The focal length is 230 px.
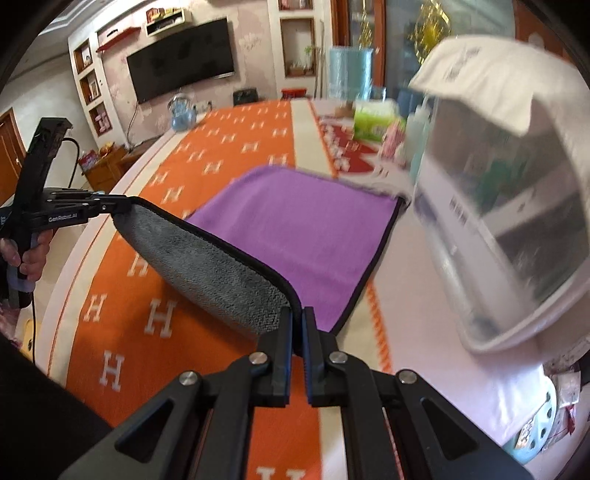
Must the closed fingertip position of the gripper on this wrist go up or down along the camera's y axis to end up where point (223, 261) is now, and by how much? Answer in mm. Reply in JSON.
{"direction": "up", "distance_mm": 32}

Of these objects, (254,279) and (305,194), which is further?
(305,194)

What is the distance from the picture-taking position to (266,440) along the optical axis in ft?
0.505

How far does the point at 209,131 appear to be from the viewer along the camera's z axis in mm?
644

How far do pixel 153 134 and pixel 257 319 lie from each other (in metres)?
2.775

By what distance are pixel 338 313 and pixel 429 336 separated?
0.355ft

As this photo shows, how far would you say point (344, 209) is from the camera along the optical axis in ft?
1.086

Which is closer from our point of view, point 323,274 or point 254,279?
point 254,279

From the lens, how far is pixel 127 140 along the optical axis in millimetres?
1847

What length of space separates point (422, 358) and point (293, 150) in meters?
0.473

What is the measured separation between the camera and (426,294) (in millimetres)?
239

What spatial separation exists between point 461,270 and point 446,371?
0.124m

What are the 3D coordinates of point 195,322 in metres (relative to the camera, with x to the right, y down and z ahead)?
(-0.116, 0.079, 0.235)

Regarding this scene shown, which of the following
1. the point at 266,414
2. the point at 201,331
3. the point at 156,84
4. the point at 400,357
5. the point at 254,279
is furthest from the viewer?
the point at 156,84

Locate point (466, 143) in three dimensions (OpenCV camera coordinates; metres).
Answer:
(0.199, -0.130, 0.183)

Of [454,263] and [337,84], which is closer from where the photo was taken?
[454,263]

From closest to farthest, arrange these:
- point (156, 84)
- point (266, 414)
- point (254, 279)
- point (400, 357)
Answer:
1. point (254, 279)
2. point (266, 414)
3. point (400, 357)
4. point (156, 84)

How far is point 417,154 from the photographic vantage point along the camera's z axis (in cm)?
35.5

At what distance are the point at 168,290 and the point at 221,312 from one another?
171 mm

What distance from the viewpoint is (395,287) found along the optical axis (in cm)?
24.9

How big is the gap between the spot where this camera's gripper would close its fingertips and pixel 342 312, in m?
0.114

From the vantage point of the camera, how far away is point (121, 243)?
330 mm

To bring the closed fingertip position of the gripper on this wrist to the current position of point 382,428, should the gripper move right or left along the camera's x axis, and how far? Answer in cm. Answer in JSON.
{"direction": "right", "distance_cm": 2.0}

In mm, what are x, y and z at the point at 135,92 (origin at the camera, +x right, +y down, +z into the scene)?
(-1681, -1690, 1434)

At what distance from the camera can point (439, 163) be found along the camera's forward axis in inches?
8.32

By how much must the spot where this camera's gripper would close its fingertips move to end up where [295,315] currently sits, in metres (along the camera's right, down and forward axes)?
(-0.001, -0.004, -0.012)

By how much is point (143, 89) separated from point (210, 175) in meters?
2.281
